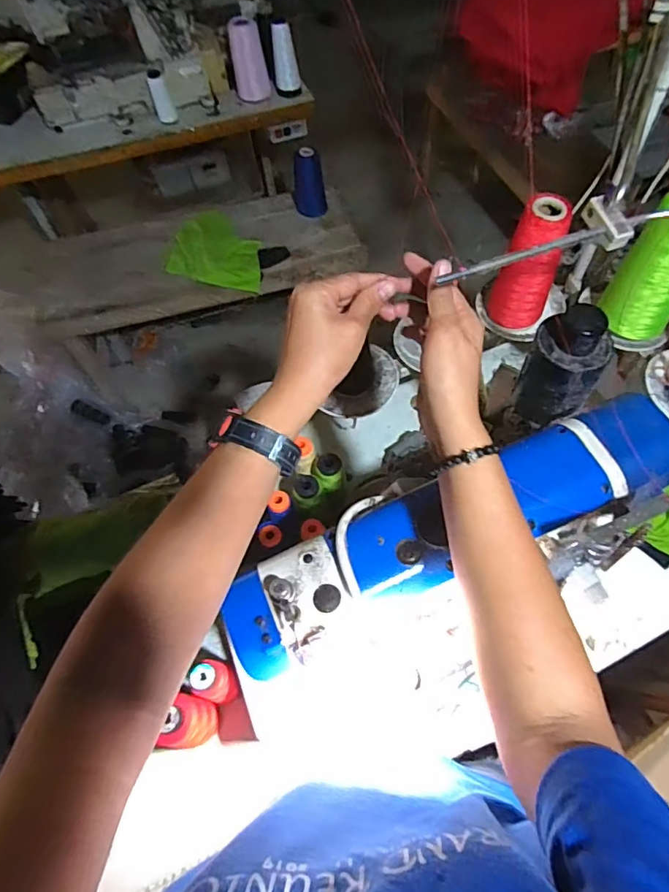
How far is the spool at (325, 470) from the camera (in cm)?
74.7
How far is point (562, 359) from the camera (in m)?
0.477
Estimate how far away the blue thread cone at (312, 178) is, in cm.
149.7
